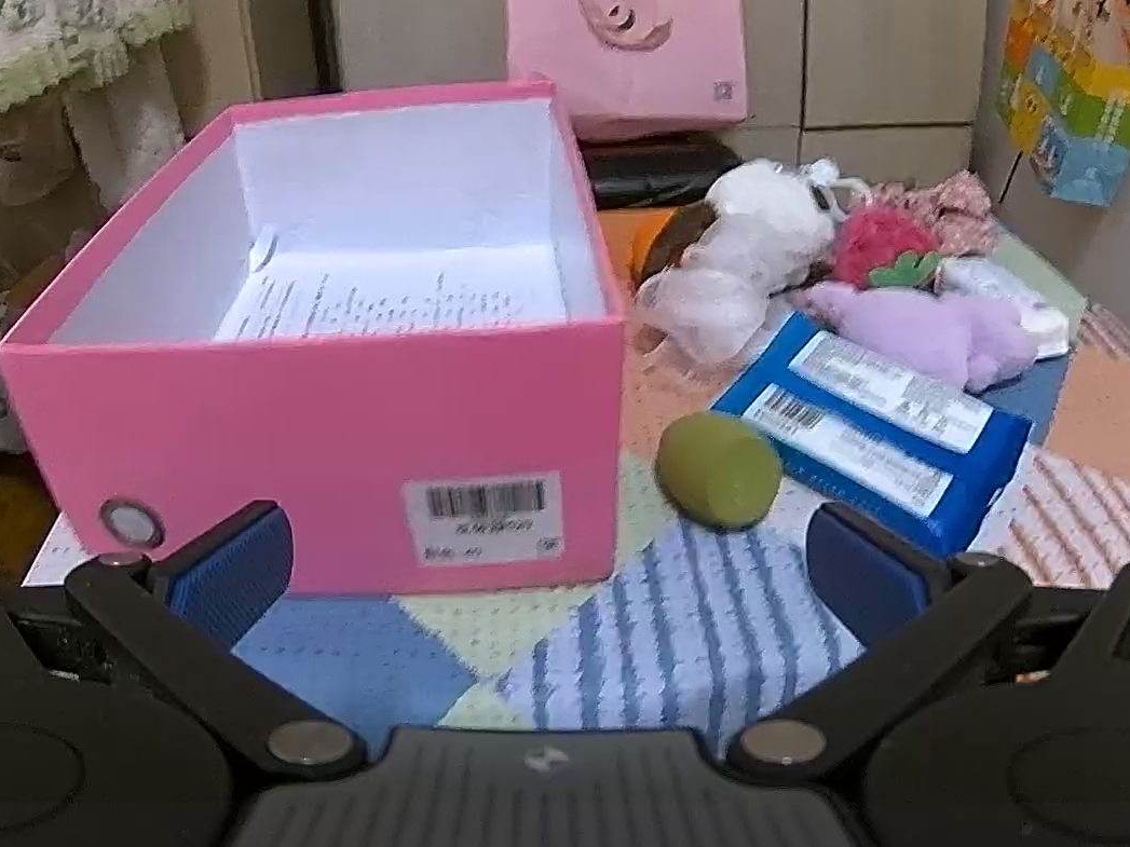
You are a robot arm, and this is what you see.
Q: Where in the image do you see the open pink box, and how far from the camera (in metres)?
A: (317, 411), 0.233 m
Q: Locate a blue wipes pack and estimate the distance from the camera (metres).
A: (879, 427), 0.312 m
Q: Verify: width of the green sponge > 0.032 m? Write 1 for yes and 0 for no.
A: 1
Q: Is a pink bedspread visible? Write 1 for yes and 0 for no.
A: 0
